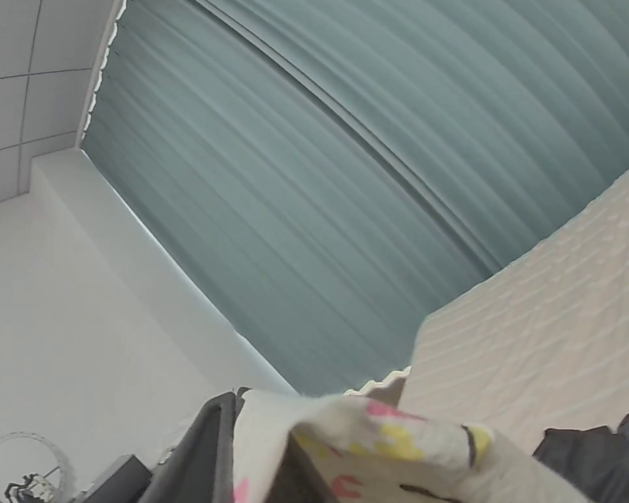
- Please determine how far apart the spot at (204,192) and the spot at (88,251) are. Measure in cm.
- They're about 98 cm apart.
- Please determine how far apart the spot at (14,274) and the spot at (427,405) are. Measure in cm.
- They're about 258 cm apart.
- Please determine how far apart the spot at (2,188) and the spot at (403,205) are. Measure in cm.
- They're about 286 cm apart.
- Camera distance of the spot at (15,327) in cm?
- Looks like 161 cm.
